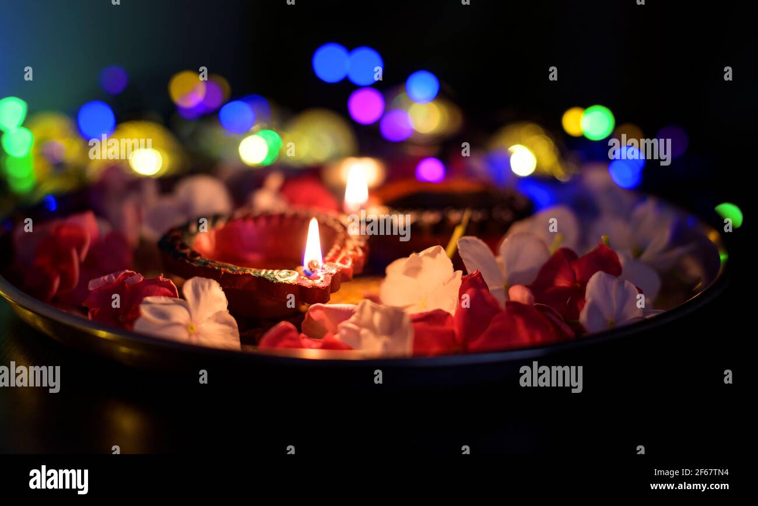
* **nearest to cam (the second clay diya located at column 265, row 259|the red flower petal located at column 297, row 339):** red flower petal
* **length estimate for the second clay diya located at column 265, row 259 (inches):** 2.9
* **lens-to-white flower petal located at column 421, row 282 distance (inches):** 13.5
